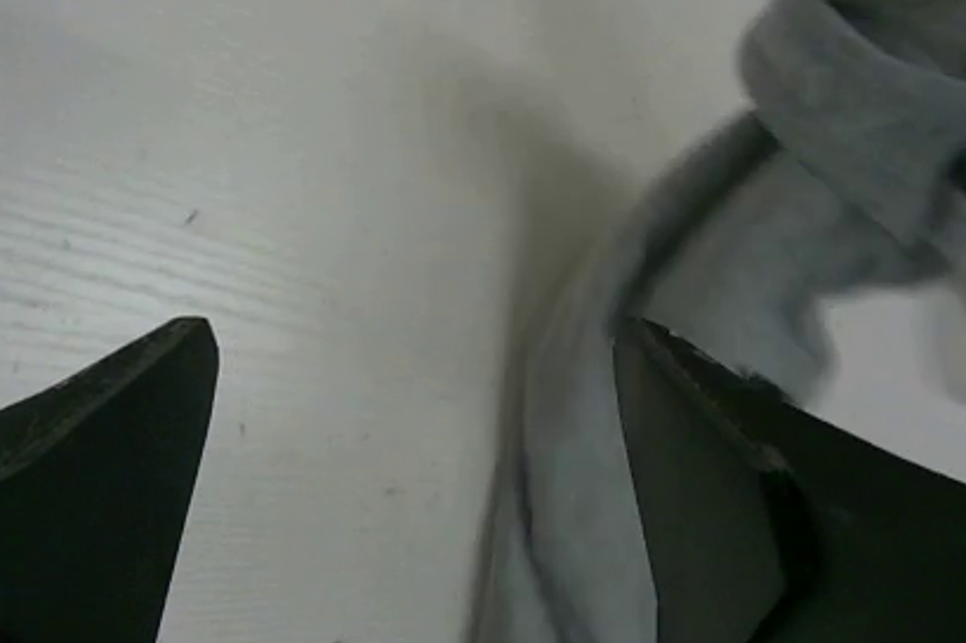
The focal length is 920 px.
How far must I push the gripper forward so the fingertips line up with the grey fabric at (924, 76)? 11.9 centimeters
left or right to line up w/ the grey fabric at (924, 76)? Right
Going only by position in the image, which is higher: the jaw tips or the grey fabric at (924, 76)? The grey fabric at (924, 76)
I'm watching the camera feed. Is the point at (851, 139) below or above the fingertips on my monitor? Above
